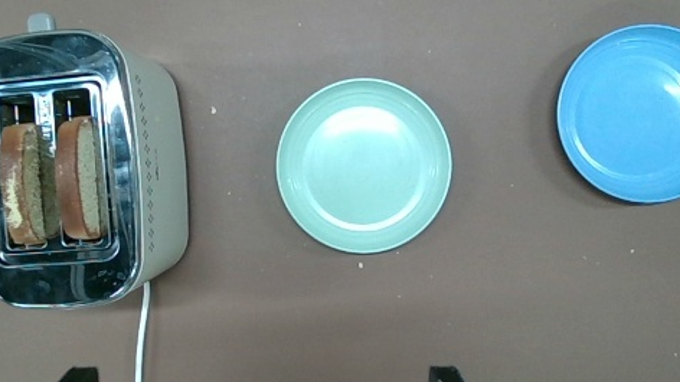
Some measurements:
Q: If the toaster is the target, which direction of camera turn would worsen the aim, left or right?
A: right
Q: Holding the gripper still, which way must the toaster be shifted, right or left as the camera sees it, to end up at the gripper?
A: right
